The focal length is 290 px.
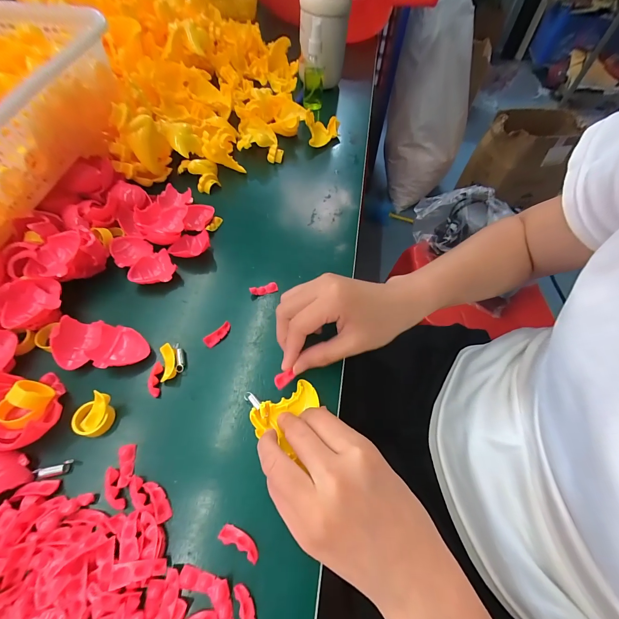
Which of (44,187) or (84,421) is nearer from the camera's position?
(84,421)

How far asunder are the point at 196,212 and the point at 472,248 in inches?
12.54

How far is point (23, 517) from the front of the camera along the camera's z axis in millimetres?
185

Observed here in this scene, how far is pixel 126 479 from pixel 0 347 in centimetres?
16.0

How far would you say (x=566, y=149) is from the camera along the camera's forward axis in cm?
111.5

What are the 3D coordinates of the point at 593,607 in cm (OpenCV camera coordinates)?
(19.9, 21.0, 20.1)

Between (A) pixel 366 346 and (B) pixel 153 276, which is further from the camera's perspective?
(B) pixel 153 276

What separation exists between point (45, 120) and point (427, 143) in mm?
1435

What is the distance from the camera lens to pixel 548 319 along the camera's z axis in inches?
22.28

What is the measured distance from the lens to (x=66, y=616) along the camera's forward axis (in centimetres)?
16.2

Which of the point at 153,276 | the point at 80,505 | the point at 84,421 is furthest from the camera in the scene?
the point at 153,276

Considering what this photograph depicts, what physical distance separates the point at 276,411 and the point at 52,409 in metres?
0.168

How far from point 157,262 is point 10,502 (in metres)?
0.217

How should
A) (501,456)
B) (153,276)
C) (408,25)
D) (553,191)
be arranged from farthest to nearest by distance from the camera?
(553,191)
(408,25)
(153,276)
(501,456)

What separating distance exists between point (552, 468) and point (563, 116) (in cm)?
162.6

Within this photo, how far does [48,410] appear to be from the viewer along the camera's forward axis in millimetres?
217

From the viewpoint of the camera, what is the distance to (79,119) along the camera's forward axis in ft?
1.026

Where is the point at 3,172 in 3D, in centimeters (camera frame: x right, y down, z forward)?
(-27.2, -12.2, 25.9)

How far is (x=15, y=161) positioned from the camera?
0.266 m

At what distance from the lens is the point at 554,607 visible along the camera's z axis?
221mm

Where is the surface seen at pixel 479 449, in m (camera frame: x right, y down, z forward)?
(0.158, 0.130, 0.269)

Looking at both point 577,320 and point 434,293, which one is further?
point 434,293

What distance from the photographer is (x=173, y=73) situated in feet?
1.392
